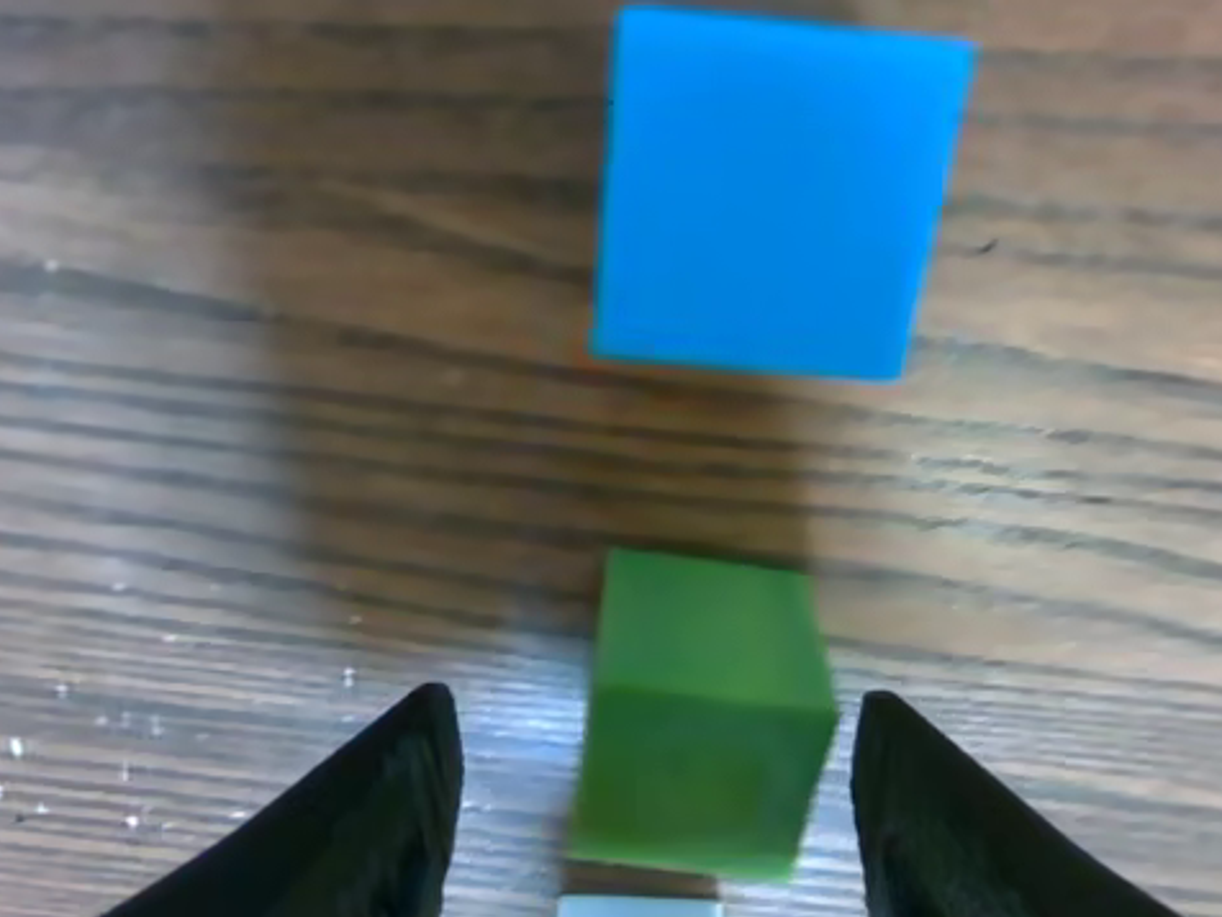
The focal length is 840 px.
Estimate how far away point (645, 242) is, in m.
0.068
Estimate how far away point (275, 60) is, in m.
0.087
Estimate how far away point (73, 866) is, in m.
0.133
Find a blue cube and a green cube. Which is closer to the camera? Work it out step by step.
Blue cube: at (784, 119), depth ≈ 6.4 cm
Green cube: at (714, 705), depth ≈ 8.5 cm
Depths: 6.4 < 8.5
Closer: blue cube
